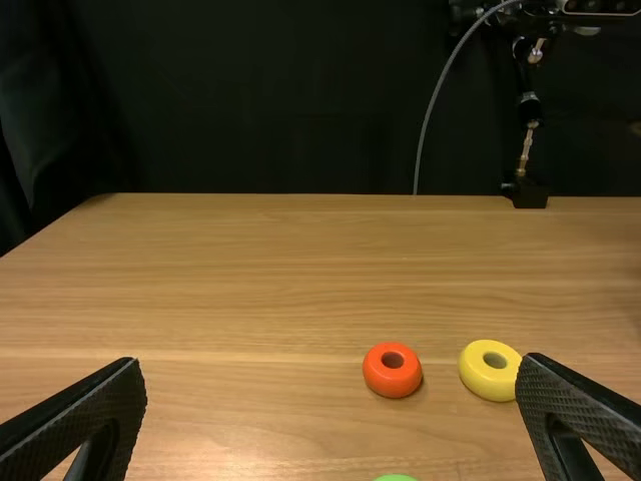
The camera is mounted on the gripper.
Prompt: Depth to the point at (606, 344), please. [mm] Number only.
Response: 327

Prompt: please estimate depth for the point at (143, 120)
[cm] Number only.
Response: 64.7

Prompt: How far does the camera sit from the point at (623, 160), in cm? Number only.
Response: 69.2

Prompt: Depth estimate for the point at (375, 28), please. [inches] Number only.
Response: 23.0

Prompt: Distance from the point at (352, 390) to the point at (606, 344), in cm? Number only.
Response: 22.2

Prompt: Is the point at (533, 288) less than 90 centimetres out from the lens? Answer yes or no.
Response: Yes

